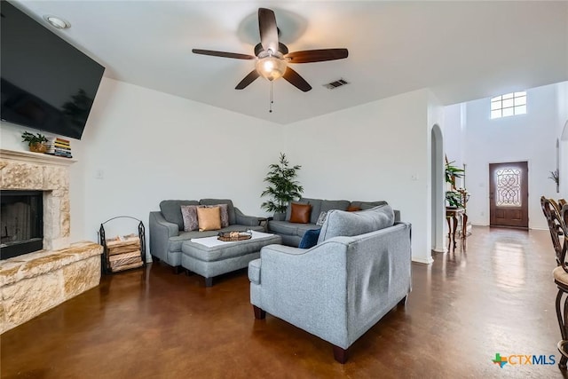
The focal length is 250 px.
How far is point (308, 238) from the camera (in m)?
1.889
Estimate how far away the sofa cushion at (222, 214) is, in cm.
418.0
